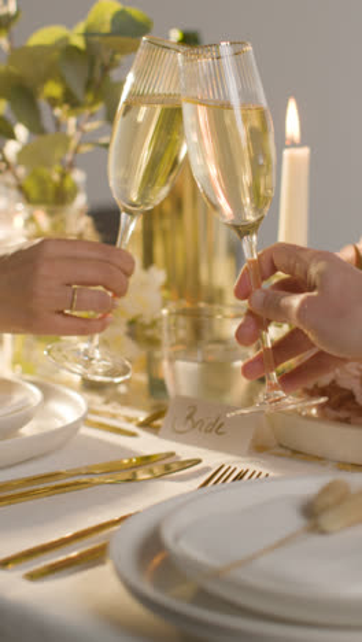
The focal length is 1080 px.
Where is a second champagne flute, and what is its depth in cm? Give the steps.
Position in the image: (233, 163)
Edges: (214, 45), (277, 408)
Size in pixels = sqrt((277 - 214)**2 + (408 - 45)**2) = 368 px
Actual size ~ 23.6 cm
Depth = focal length * actual size / size in pixels = 1080 * 23.6 / 368 = 69.3 cm
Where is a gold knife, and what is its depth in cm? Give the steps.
Position in the image: (70, 561)
Edges: (23, 576), (107, 549)
Size in pixels = sqrt((107 - 23)**2 + (576 - 549)**2) = 88 px
Actual size ~ 4.6 cm
Depth = focal length * actual size / size in pixels = 1080 * 4.6 / 88 = 56.5 cm
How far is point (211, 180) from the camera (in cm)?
70.1
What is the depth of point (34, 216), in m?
1.043
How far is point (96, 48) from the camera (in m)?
1.056
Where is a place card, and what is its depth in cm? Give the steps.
Position in the image: (209, 425)
Edges: (165, 417), (261, 428)
Size in pixels = sqrt((261 - 165)**2 + (428 - 417)**2) = 97 px
Actual size ~ 7.0 cm
Depth = focal length * actual size / size in pixels = 1080 * 7.0 / 97 = 77.9 cm
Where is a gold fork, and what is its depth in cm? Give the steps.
Position in the image: (102, 527)
Edges: (0, 565), (263, 472)
Size in pixels = sqrt((263 - 0)**2 + (565 - 472)**2) = 279 px
Actual size ~ 14.8 cm
Depth = focal length * actual size / size in pixels = 1080 * 14.8 / 279 = 57.3 cm
